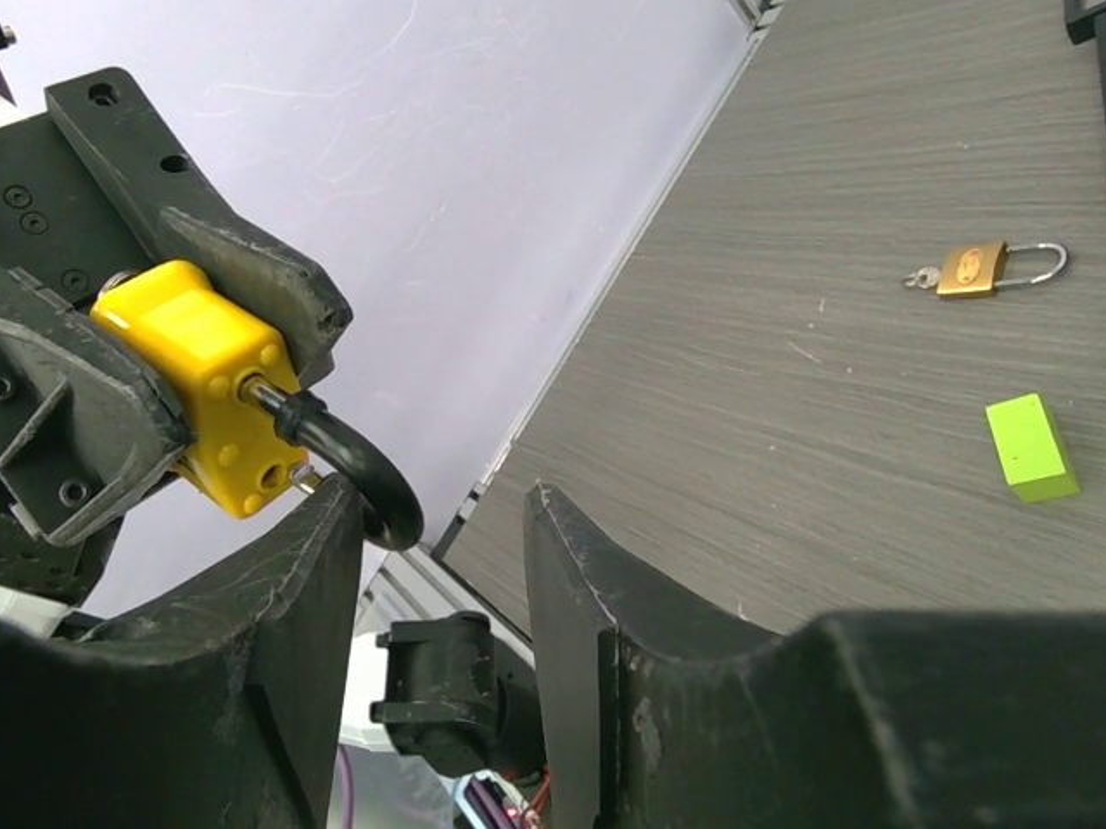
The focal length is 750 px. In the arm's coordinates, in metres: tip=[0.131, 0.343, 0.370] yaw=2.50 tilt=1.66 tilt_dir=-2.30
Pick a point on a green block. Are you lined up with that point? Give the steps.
Green block: at (1041, 475)
Going straight down, the gripper lands at: (441, 501)
Gap right in the image: about 0.084 m
Gap up in the image: about 0.154 m
Image right, in the arm's axes = (cos(yaw), sin(yaw)) = (cos(2.50), sin(2.50)) = (-0.801, 0.598)
Image up, in the arm's axes = (-sin(yaw), cos(yaw)) = (-0.598, -0.801)
Move = gap right * image right + gap up * image up = 0.084 * (-0.801, 0.598) + 0.154 * (-0.598, -0.801) = (-0.159, -0.073) m
Target = tip + move = (0.131, 0.343) + (-0.159, -0.073) = (-0.028, 0.270) m
Distance to move = sqrt((-0.159)^2 + (-0.073)^2) = 0.175 m
Lined up (within 0.02 m)? 0.175 >= 0.02, so no
